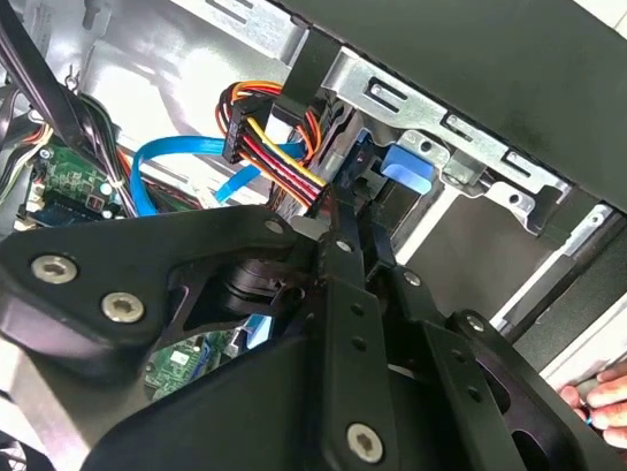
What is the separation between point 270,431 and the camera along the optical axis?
2.68 inches

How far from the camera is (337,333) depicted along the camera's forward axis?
3.28 inches

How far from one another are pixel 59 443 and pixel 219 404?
0.078ft

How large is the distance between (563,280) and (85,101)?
23.5 centimetres

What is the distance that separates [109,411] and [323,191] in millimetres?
105

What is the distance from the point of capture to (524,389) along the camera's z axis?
0.339 feet

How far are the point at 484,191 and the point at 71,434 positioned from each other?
0.437 ft

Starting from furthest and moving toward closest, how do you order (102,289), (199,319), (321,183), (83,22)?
(83,22) → (321,183) → (199,319) → (102,289)

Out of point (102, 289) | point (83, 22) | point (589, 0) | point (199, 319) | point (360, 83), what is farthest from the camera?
point (589, 0)

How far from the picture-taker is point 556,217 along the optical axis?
144 mm

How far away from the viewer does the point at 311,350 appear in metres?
0.08

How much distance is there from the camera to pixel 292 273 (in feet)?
0.39

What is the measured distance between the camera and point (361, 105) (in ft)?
0.42

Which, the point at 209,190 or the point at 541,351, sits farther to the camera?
the point at 209,190

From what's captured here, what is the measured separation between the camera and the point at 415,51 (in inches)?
4.64

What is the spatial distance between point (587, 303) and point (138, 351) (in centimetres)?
14.6

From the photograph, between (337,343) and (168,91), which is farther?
(168,91)

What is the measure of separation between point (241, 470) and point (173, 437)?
1.0 centimetres

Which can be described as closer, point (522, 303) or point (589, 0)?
point (522, 303)

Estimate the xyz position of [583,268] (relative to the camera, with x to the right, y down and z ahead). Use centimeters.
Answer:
(8.9, 1.1, 14.8)

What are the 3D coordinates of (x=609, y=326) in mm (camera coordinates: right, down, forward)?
(251, 77, 378)

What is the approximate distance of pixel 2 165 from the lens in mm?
313

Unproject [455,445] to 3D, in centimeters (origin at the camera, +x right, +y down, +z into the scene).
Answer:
(2.4, 3.5, 7.5)
